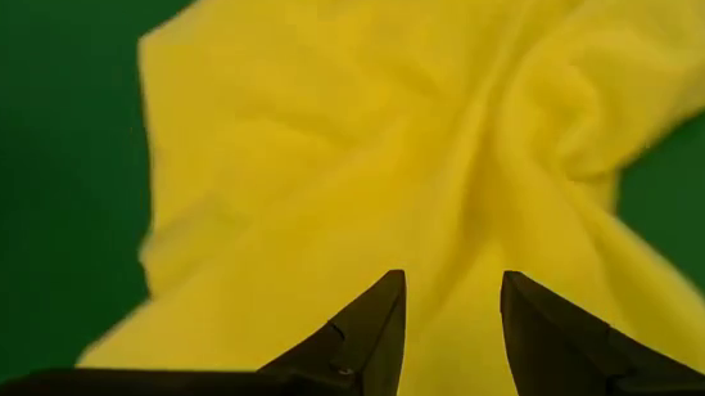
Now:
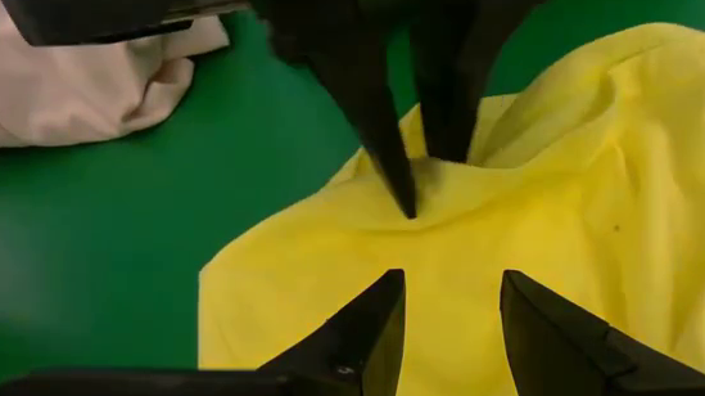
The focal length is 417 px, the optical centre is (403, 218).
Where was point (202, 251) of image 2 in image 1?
[151, 24]
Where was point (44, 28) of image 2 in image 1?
moved
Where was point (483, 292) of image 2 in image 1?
[382, 46]
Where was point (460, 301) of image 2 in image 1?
[363, 54]
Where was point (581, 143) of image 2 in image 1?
out of view
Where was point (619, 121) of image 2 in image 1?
out of view
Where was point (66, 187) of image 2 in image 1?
out of view
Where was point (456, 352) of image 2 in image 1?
[357, 94]
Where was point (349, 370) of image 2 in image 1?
on the gripper
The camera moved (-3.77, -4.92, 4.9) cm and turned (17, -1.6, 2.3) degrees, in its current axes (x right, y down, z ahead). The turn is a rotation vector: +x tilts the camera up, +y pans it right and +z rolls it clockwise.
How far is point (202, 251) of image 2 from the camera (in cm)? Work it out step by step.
Match in image 1: (151, 24)
Lens distortion: small
With the camera's turn undone = (151, 24) rotated by (-17, 1.6, -2.3) degrees = (182, 170)
Parallax in y = 170 - 251 = -81 px
Pixels from centre = 170 - 218 = -48 px
Depth = (focal length * move down - pixels from centre * move ahead) / parallax = (417 * (-4.92) - (-48) * 4.9) / (-81) = (-2051.64 - (-235.2)) / (-81) = -1816.44 / (-81) = 22.4 cm
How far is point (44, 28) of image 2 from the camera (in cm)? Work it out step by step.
Match in image 1: it moved, so can't triangulate
Estimated depth ≈ 8.3 cm
